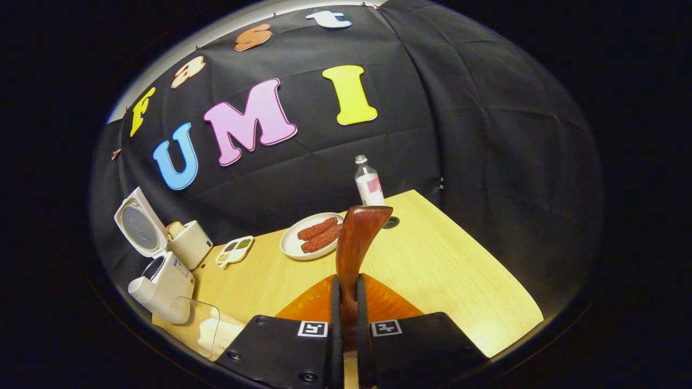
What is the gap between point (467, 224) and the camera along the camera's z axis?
66.3 centimetres

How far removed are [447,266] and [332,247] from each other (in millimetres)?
253

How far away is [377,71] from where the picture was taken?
535mm

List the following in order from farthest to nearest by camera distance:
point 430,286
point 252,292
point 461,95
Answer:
point 461,95 → point 252,292 → point 430,286

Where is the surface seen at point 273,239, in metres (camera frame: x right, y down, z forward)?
(-0.245, 0.158, 0.532)

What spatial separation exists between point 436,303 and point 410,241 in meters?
0.173

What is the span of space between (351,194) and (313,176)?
6.80 inches

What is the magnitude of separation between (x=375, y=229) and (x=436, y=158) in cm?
75.5

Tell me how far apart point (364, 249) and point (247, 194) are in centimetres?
66.9

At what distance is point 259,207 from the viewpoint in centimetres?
65.6

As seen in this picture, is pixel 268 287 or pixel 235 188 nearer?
pixel 268 287

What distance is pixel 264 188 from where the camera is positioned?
0.632 m

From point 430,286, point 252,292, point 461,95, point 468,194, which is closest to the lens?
point 430,286

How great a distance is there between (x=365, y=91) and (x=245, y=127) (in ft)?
1.625

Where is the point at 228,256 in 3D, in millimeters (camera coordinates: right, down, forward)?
(-409, 230, 467)

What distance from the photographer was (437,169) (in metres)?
0.725

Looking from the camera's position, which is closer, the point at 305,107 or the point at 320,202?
the point at 305,107

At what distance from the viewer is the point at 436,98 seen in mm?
569

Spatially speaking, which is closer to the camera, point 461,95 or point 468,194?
point 461,95

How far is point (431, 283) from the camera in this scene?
0.718 ft

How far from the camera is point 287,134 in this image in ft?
1.886

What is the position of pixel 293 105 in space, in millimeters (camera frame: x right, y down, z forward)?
(-197, -393, 538)

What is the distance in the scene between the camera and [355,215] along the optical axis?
0.106 meters
